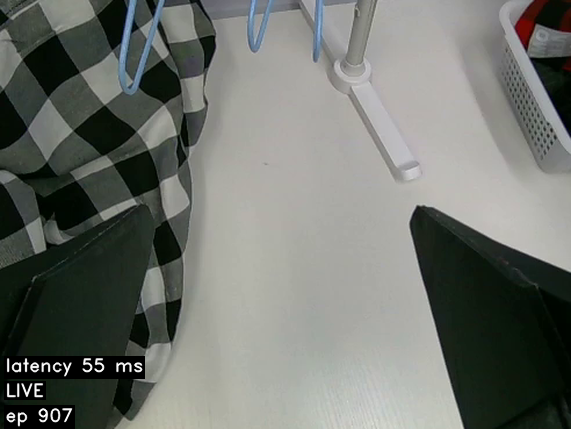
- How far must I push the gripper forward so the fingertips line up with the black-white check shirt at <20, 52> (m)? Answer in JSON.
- {"answer_m": 0.217}
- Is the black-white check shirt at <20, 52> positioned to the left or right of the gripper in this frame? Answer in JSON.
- {"answer": "left"}
